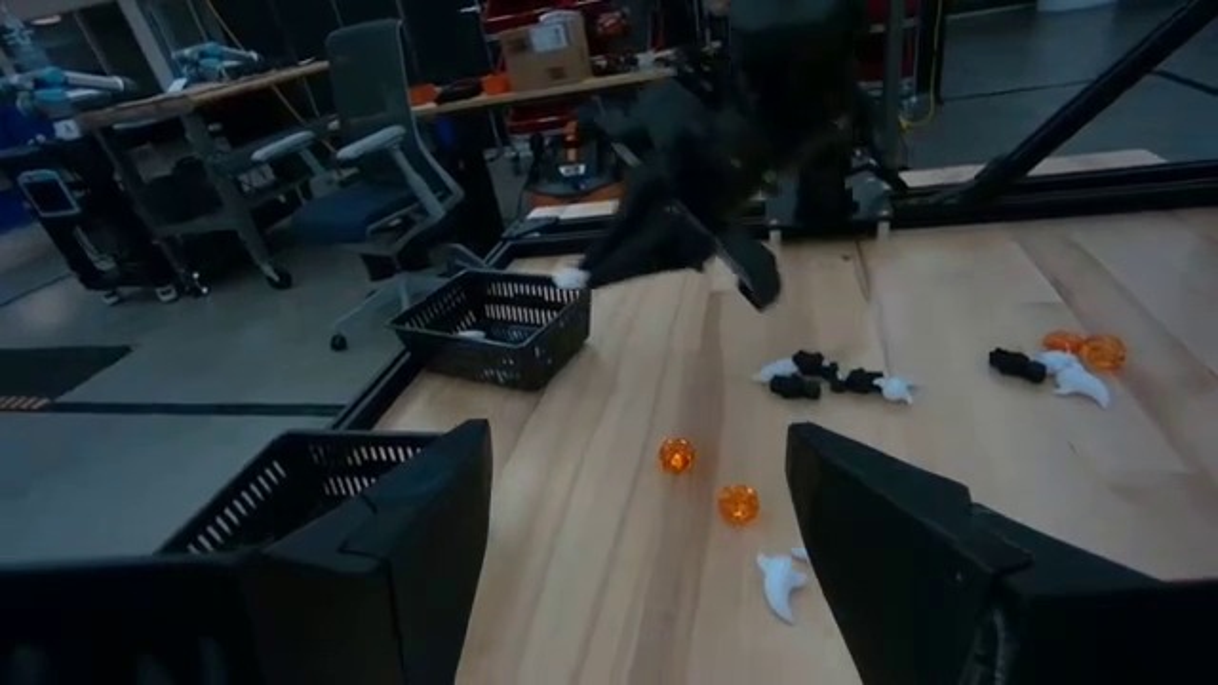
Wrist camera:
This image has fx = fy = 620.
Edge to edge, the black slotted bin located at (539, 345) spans 159 millimetres.
